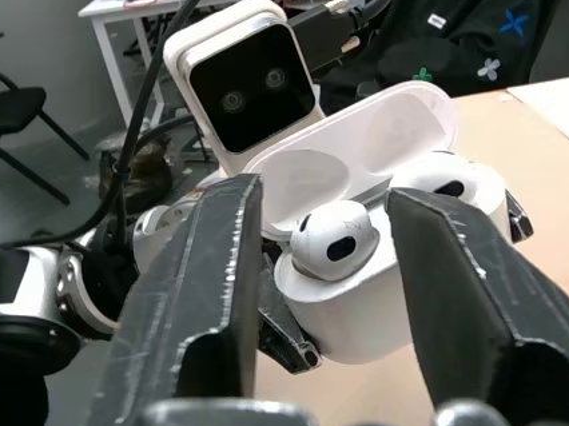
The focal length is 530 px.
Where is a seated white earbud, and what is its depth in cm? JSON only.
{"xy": [333, 235], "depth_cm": 13.0}
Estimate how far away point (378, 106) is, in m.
0.166
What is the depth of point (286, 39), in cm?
18.4
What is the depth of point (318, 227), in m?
0.135
